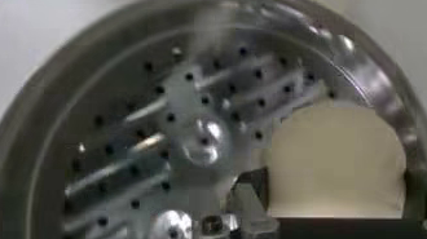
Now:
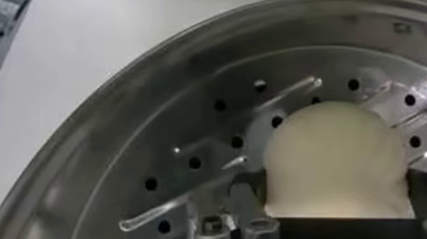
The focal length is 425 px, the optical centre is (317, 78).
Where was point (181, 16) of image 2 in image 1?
hidden
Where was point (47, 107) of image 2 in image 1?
[4, 88]
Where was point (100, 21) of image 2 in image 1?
[48, 17]
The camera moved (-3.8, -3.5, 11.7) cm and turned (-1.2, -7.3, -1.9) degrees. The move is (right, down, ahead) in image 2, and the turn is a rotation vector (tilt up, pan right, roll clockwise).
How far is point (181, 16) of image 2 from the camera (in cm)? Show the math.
In image 1: hidden, so can't triangulate
Depth ≈ 38.8 cm
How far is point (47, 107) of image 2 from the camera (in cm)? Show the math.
In image 1: (4, 88)
Lens distortion: too large to triangulate
Depth ≈ 36.1 cm
